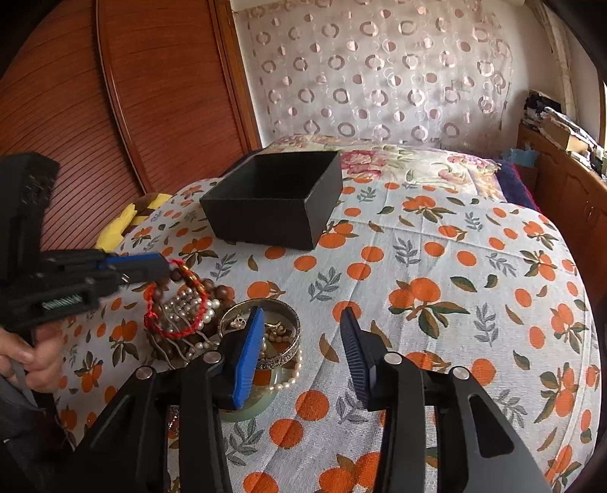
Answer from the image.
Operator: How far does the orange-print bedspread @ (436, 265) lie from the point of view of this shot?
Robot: approx. 7.3 in
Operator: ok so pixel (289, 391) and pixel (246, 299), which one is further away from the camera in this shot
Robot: pixel (246, 299)
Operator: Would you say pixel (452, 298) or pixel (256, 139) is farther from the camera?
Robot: pixel (256, 139)
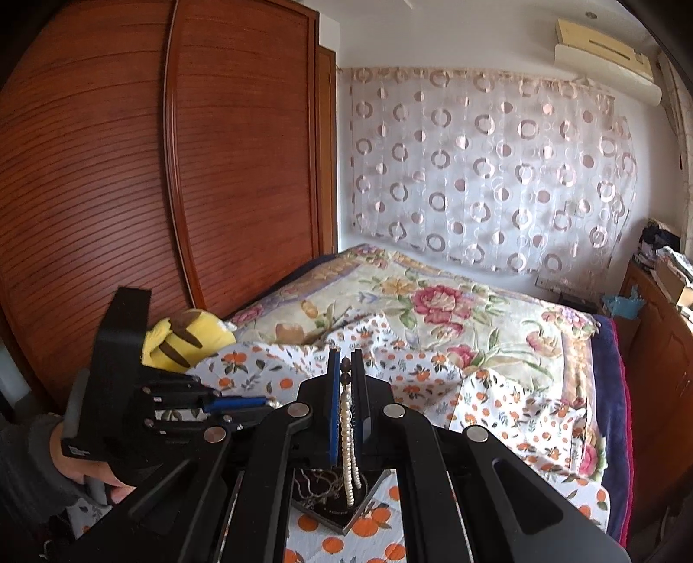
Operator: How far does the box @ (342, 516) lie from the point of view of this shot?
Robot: approx. 7.7 in
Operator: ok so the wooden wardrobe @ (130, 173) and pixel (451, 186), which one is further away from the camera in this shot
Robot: pixel (451, 186)
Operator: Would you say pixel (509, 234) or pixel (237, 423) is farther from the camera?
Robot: pixel (509, 234)
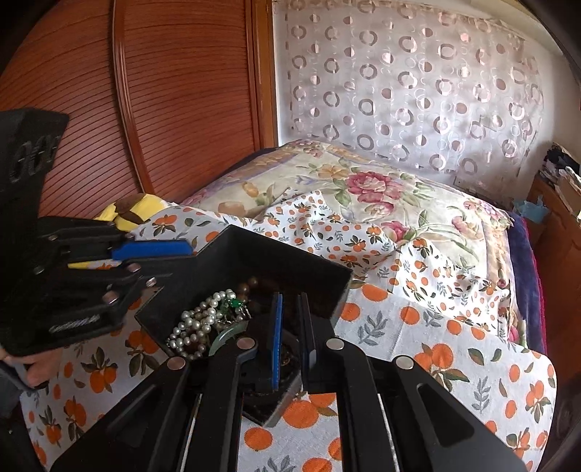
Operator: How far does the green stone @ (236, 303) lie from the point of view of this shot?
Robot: approx. 7.3 in
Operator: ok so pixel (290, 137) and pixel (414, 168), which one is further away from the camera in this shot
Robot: pixel (290, 137)
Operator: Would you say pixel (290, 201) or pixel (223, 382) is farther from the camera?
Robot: pixel (290, 201)
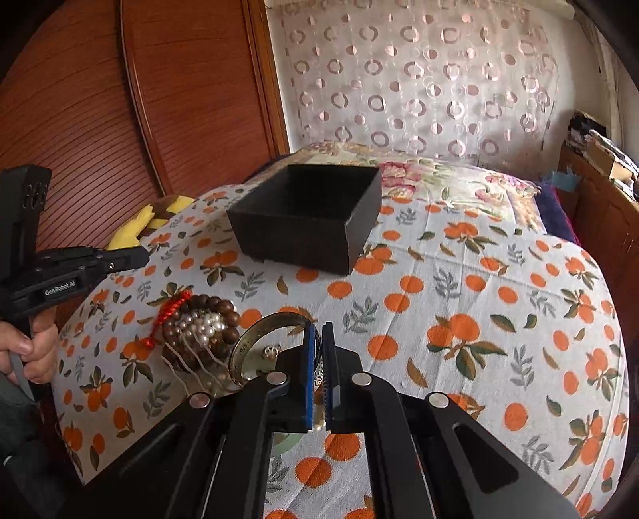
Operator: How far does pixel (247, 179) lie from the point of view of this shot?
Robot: approx. 45.9 in
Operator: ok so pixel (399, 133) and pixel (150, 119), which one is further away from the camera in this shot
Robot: pixel (399, 133)
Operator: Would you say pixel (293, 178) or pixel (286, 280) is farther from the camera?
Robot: pixel (293, 178)
